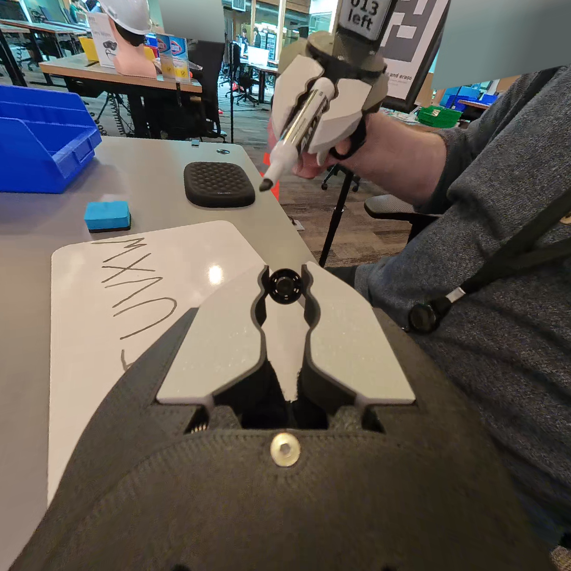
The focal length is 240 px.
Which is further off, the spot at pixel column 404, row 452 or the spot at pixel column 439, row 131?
spot at pixel column 439, row 131

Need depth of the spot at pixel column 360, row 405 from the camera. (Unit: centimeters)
6.2

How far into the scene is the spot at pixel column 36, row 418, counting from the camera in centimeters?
17.1

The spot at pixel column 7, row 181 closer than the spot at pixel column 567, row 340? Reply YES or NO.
NO

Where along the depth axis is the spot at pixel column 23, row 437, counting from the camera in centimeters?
16.2

